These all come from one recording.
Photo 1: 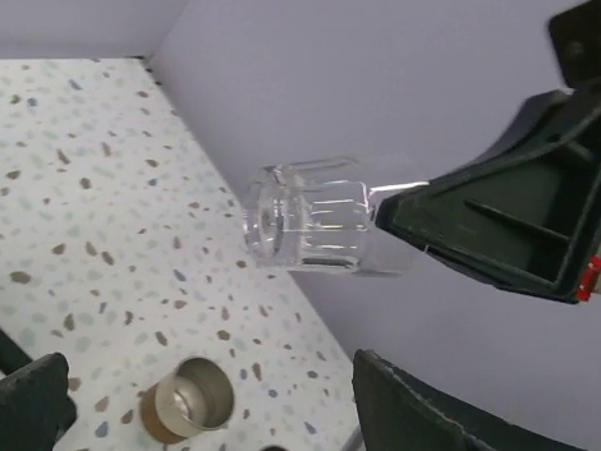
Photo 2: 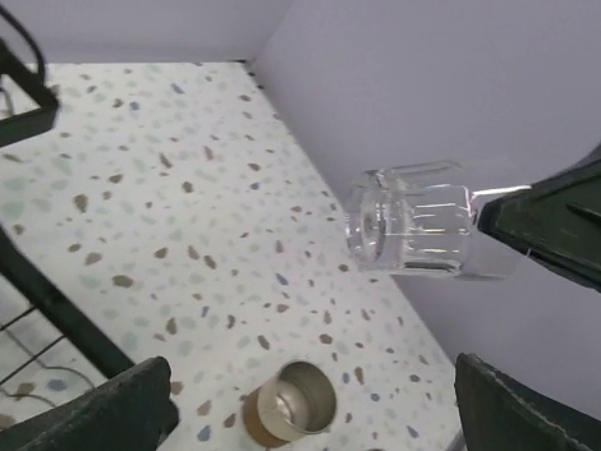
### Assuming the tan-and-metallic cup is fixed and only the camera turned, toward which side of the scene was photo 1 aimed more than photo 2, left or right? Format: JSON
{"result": "right"}

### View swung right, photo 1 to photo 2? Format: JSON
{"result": "no"}

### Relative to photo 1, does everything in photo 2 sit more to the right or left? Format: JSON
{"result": "right"}

